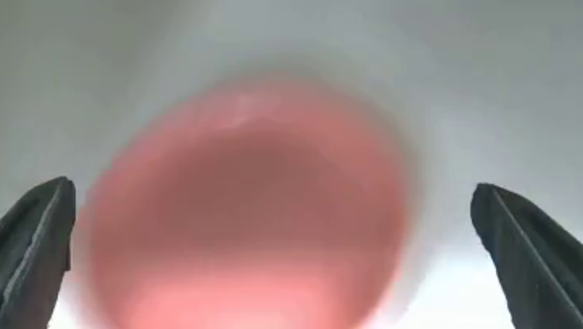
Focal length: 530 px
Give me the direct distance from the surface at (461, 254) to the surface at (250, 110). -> 16.1 centimeters
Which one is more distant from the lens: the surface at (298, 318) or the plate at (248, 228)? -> the plate at (248, 228)
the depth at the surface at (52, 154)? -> 37.3 centimeters
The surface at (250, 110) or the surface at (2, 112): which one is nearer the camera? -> the surface at (250, 110)
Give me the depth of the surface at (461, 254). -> 25.4 centimeters
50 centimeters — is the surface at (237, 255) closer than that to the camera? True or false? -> true
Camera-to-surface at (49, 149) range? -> 37.7 centimeters
